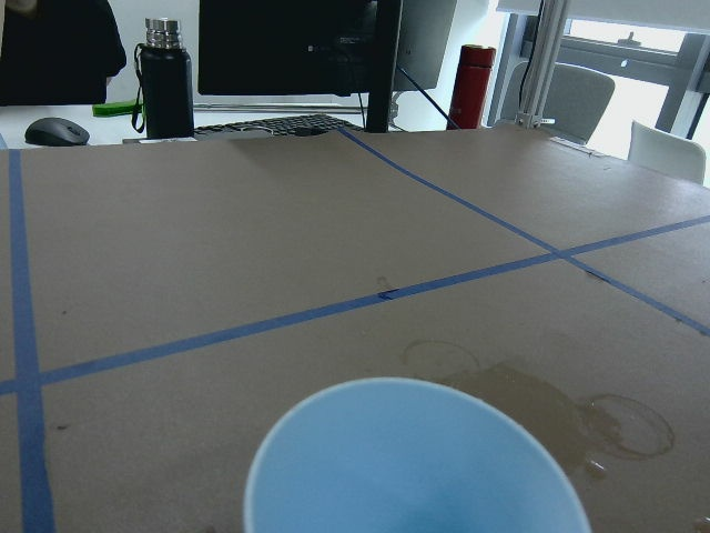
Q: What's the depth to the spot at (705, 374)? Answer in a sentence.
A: The spot at (705, 374) lies at roughly 31.6cm from the camera.
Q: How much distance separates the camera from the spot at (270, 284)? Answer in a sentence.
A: The photo places the spot at (270, 284) at a depth of 35.5cm.
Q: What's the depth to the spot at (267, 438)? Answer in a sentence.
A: The camera sees the spot at (267, 438) at a depth of 12.5cm.
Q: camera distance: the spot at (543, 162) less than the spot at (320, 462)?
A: no
